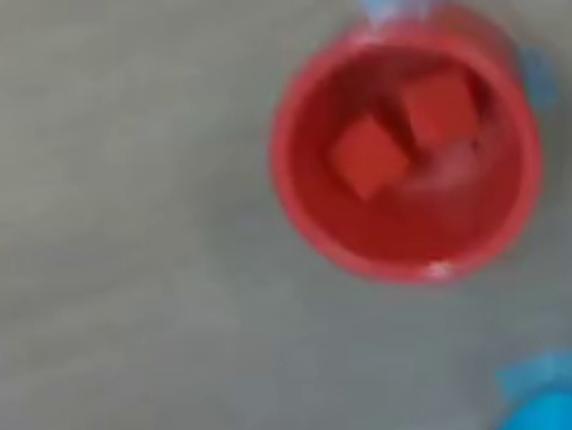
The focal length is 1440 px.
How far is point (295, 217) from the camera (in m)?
0.514
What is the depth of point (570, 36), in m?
0.563
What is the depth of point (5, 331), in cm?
62.2
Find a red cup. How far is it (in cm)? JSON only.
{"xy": [464, 200], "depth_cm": 56.9}
